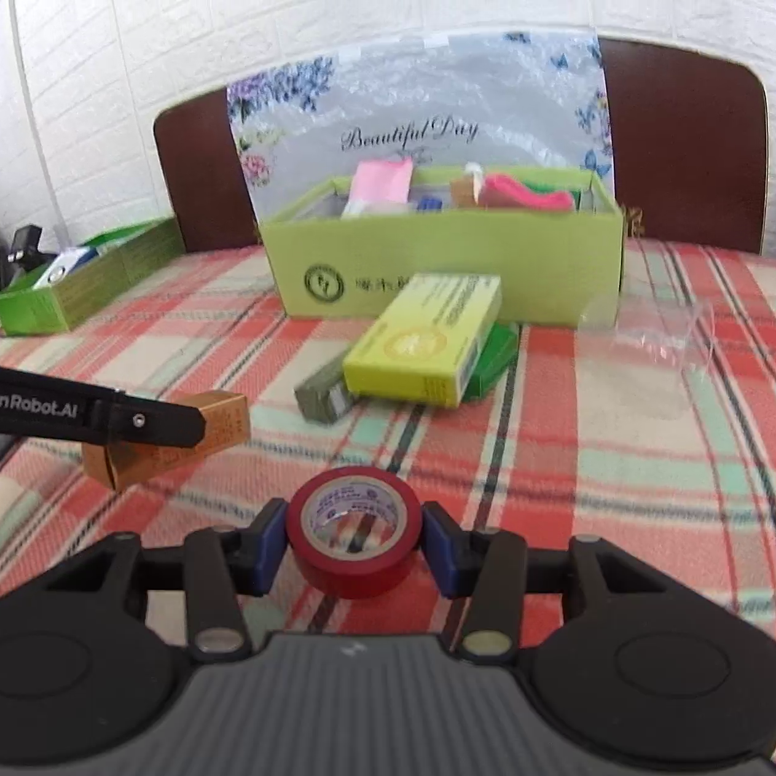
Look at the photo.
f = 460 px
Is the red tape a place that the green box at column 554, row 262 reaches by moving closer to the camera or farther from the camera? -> closer
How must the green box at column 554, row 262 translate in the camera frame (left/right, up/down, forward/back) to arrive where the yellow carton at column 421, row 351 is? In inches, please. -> 4.1 inches to the left / 2.7 inches down / 1.6 inches back
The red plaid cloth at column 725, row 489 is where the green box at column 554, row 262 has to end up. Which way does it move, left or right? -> right
